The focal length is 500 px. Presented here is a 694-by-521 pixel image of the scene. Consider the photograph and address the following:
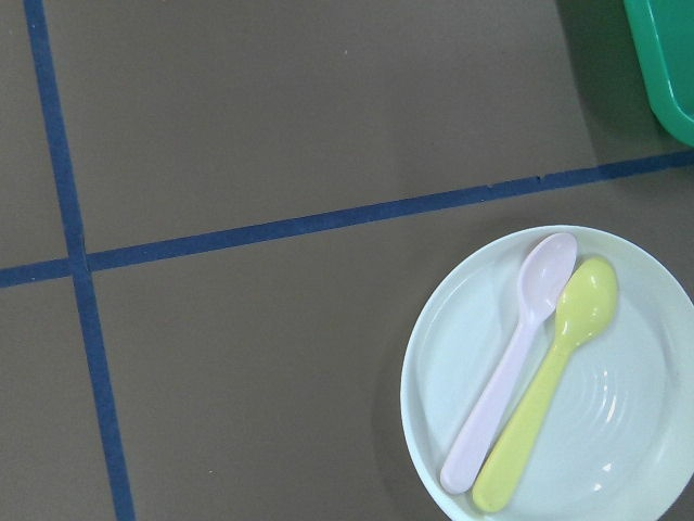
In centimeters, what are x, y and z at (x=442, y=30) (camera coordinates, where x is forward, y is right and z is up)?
(29.4, 5.6, 13.5)

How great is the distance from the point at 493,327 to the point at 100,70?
0.846ft

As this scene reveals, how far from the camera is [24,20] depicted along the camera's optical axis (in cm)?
26.8

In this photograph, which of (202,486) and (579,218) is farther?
(579,218)

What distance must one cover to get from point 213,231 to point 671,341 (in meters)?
0.268

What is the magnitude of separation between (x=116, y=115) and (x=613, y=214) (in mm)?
291

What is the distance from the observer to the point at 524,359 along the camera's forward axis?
0.921 ft

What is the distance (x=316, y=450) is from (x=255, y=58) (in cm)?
22.2

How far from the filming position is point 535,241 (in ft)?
0.929

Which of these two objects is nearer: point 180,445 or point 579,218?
point 180,445

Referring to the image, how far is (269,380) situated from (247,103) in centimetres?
15.4

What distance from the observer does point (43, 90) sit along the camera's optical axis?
26.9 centimetres

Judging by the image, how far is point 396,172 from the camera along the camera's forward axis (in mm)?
289

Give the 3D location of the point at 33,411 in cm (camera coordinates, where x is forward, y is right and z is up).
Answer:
(26.6, -16.7, -7.9)

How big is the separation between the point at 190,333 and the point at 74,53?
16.4 cm

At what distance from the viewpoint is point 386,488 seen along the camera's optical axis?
11.28 inches

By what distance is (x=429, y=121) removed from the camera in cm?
29.2

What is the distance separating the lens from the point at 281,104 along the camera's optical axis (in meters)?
0.283

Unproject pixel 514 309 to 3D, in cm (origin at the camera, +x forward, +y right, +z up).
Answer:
(28.2, 9.3, -2.6)

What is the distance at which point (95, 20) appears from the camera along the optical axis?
273 mm
